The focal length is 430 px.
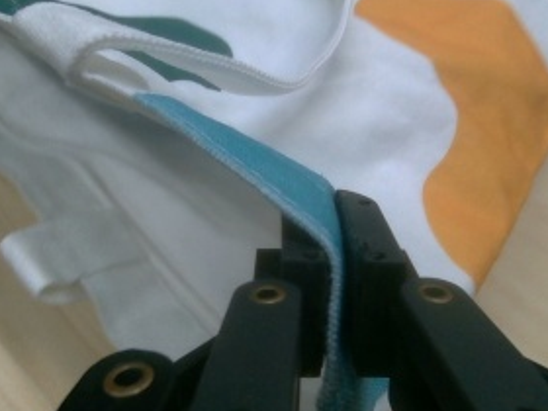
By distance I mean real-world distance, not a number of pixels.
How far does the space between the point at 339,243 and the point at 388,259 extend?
0.043 ft

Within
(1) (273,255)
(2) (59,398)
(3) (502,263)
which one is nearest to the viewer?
(1) (273,255)

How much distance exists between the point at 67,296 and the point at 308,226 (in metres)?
0.12

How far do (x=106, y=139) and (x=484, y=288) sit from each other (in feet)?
0.60

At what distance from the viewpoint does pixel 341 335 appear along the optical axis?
0.08 metres

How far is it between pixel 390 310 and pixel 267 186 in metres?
0.04

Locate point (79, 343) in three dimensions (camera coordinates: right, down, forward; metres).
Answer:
(-0.068, 0.048, 0.151)

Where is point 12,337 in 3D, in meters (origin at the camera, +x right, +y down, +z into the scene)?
(-0.092, 0.047, 0.153)

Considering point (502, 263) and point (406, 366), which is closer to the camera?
point (406, 366)

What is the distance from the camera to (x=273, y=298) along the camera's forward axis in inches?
2.84

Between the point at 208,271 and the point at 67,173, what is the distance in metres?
0.08

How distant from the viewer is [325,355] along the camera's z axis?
80 mm

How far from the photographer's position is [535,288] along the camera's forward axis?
198 mm

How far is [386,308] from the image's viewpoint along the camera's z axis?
7.5cm

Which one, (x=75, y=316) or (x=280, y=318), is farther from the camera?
(x=75, y=316)

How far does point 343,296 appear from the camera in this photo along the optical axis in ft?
0.27

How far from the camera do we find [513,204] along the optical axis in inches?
7.48

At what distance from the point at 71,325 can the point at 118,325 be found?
2.2cm

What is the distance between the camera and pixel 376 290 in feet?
0.25

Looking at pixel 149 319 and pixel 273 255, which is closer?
pixel 273 255

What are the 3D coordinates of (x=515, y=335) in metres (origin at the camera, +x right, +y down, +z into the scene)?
(0.105, 0.056, 0.182)

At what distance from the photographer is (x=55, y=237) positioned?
169mm

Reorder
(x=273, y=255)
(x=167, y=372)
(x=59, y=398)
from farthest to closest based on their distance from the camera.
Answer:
(x=59, y=398), (x=273, y=255), (x=167, y=372)
